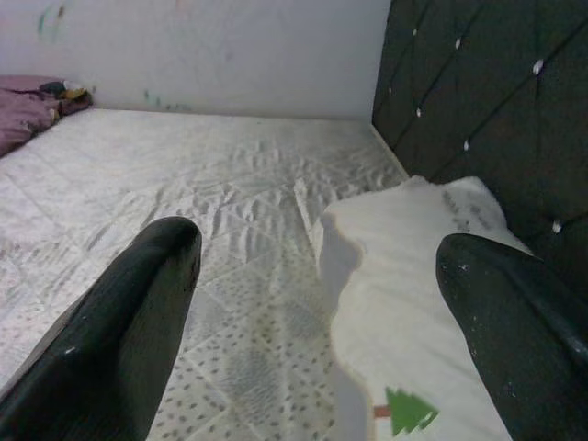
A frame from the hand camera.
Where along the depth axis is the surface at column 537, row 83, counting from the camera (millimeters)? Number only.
579
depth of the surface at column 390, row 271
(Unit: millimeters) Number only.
466
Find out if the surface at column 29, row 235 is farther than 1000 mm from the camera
No.
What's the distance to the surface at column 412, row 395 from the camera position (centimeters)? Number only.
34.5
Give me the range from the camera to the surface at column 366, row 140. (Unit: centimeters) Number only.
126.0
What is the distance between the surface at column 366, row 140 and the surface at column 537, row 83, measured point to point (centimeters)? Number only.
69.7
